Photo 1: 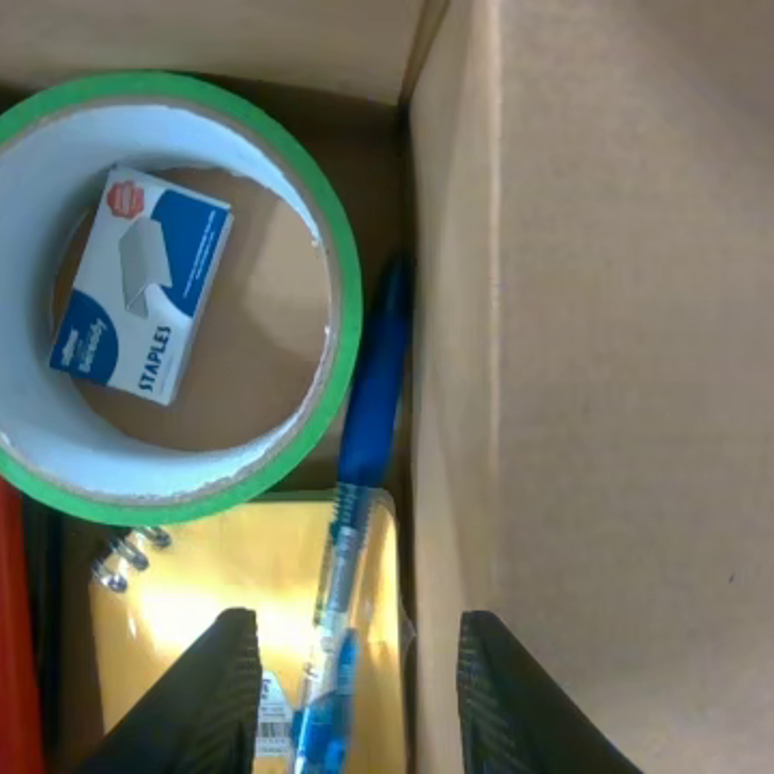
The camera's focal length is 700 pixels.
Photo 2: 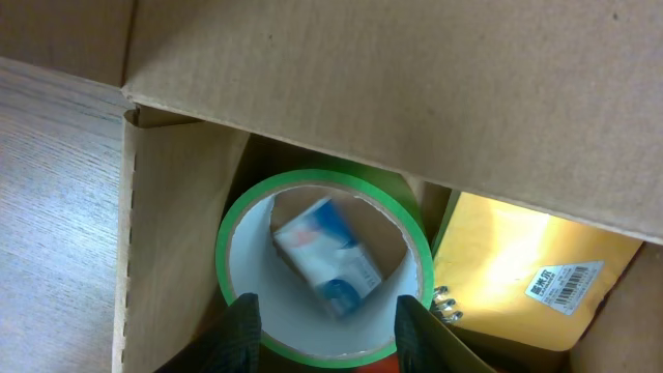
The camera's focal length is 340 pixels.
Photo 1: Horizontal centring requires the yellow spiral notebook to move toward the right.
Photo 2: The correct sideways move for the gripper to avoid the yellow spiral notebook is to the left.
